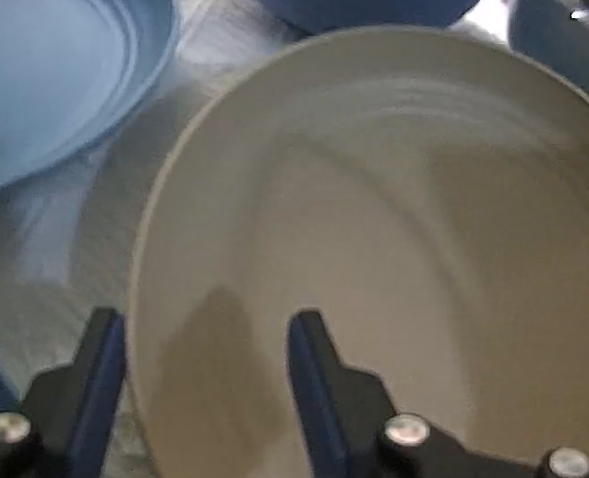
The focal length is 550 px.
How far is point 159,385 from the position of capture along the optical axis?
12.4 cm

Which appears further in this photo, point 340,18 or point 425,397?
point 340,18

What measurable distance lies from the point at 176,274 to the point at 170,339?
0.02 meters

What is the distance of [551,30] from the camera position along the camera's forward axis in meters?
0.20

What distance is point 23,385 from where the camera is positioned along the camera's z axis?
0.14 metres

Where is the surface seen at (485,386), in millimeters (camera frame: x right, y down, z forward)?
(60, 46, 160)

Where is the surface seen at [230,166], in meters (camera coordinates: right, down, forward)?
(-0.018, -0.021, 0.156)

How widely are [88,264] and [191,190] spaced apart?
1.76 inches

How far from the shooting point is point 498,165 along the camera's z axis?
191 millimetres

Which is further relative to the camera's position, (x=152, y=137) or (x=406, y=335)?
(x=152, y=137)

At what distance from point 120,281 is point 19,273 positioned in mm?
32

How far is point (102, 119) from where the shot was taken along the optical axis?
0.614ft

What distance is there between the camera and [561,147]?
190 millimetres

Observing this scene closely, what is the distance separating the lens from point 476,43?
18.5 cm

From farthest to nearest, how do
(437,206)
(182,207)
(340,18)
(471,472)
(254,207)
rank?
(340,18) > (437,206) > (254,207) > (182,207) > (471,472)

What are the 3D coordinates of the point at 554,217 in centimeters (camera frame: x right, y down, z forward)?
(9.7, -0.6, 18.8)

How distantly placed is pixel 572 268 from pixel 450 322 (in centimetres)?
5.5

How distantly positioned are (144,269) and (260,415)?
0.05 meters

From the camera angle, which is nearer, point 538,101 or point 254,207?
point 254,207

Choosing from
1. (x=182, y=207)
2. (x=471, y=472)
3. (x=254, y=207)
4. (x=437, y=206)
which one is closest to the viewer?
(x=471, y=472)

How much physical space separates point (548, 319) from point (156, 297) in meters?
0.13

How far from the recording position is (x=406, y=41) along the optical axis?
0.595 feet

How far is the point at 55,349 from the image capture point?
5.68 inches
